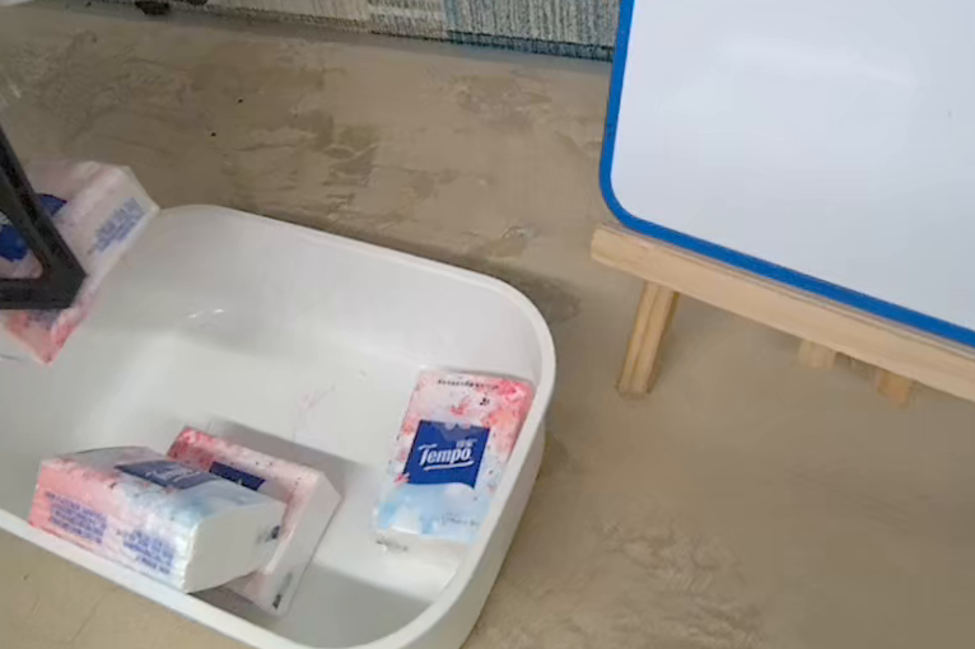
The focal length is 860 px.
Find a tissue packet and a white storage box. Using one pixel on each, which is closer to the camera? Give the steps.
Tissue packet: at (469, 409), depth ≈ 38.0 cm
White storage box: at (265, 334), depth ≈ 45.8 cm
Comparison: 38.0 < 45.8
Answer: tissue packet
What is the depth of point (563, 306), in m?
0.454
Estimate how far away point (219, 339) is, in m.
0.461
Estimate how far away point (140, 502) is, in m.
0.306
